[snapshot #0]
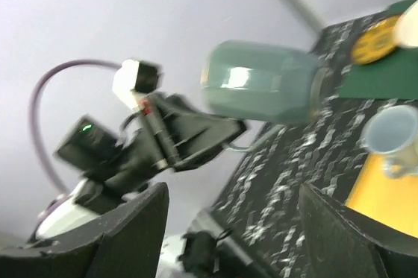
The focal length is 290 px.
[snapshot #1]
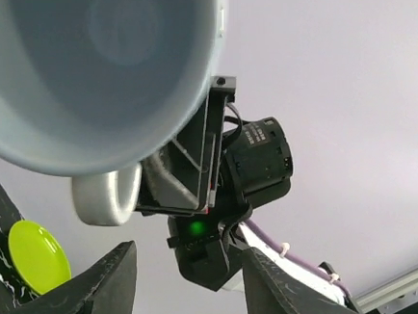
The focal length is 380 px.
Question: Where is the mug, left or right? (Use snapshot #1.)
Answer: Left.

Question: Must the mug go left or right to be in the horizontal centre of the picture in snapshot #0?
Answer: Left.

